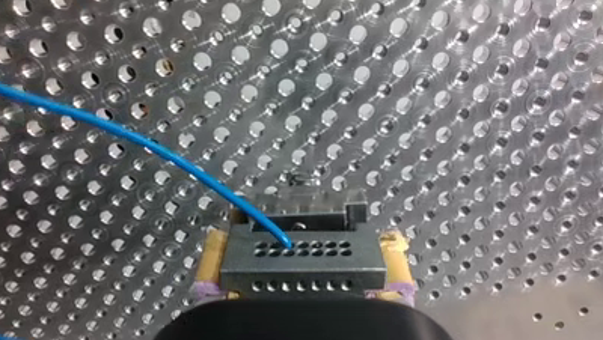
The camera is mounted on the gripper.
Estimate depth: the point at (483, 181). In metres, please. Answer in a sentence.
Seen from the camera, the point at (483, 181) lies at a depth of 0.262 metres.
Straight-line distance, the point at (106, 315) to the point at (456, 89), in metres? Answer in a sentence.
The actual distance between the point at (106, 315) and the point at (456, 89) is close to 0.260 metres.
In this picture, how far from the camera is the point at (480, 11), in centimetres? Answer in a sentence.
The point at (480, 11) lies at roughly 22.3 centimetres from the camera.
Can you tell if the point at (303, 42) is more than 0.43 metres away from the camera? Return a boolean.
false
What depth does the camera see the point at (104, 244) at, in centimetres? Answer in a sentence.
Measured from the camera, the point at (104, 244) is 27.8 centimetres away.
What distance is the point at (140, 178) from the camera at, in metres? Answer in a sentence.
The point at (140, 178) sits 0.259 metres from the camera.
